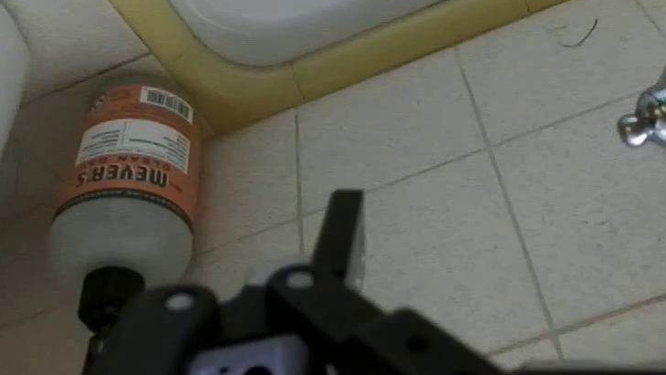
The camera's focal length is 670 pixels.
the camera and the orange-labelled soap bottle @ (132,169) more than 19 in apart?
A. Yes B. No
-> B
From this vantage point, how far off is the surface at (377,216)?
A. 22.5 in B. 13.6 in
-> B
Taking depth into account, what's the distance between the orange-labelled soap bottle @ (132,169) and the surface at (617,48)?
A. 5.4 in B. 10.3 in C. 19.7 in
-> B
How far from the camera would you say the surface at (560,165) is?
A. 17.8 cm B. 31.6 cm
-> B
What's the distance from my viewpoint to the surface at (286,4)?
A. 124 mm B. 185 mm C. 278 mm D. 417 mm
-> D
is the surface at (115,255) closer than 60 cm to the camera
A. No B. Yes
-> B
